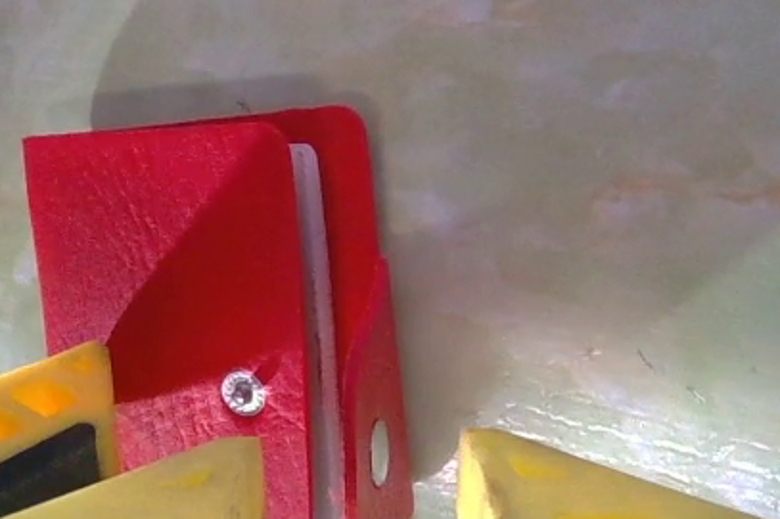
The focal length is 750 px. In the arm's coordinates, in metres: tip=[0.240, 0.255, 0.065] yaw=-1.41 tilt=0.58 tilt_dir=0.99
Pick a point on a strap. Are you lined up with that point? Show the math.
Strap: pixel (376, 368)
Going straight down, the gripper lands at: (482, 353)
Offset right in the image ≈ -0.016 m
Offset up in the image ≈ -0.001 m
Image right, in the arm's axes = (cos(yaw), sin(yaw)) = (cos(-1.41), sin(-1.41)) = (0.160, -0.987)
Image up, in the arm's axes = (-sin(yaw), cos(yaw)) = (0.987, 0.160)
Move = offset right * image right + offset up * image up = -0.016 * (0.160, -0.987) + (-0.001) * (0.987, 0.160) = (-0.004, 0.016) m
New position = tip + move = (0.240, 0.255) + (-0.004, 0.016) = (0.236, 0.271) m
Distance to move = sqrt((-0.004)^2 + 0.016^2) = 0.016 m
Lined up (within 0.02 m)? 0.016 < 0.02, so yes
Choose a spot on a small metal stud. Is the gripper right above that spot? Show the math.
Small metal stud: pixel (238, 389)
Going straight down, the gripper lands at: (482, 353)
Offset right in the image ≈ -0.044 m
Offset up in the image ≈ -0.007 m
Image right, in the arm's axes = (cos(yaw), sin(yaw)) = (cos(-1.41), sin(-1.41)) = (0.160, -0.987)
Image up, in the arm's axes = (-sin(yaw), cos(yaw)) = (0.987, 0.160)
Move = offset right * image right + offset up * image up = -0.044 * (0.160, -0.987) + (-0.007) * (0.987, 0.160) = (-0.014, 0.042) m
New position = tip + move = (0.240, 0.255) + (-0.014, 0.042) = (0.226, 0.297) m
Distance to move = sqrt((-0.014)^2 + 0.042^2) = 0.044 m
Lined up (within 0.02 m)? 0.044 >= 0.02, so no
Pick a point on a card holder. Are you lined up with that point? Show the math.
Card holder: pixel (179, 263)
Going straight down, the gripper lands at: (482, 353)
Offset right in the image ≈ -0.057 m
Offset up in the image ≈ 0.017 m
Image right, in the arm's axes = (cos(yaw), sin(yaw)) = (cos(-1.41), sin(-1.41)) = (0.160, -0.987)
Image up, in the arm's axes = (-sin(yaw), cos(yaw)) = (0.987, 0.160)
Move = offset right * image right + offset up * image up = -0.057 * (0.160, -0.987) + 0.017 * (0.987, 0.160) = (0.008, 0.059) m
New position = tip + move = (0.240, 0.255) + (0.008, 0.059) = (0.248, 0.314) m
Distance to move = sqrt(0.008^2 + 0.059^2) = 0.060 m
Lined up (within 0.02 m)? 0.060 >= 0.02, so no
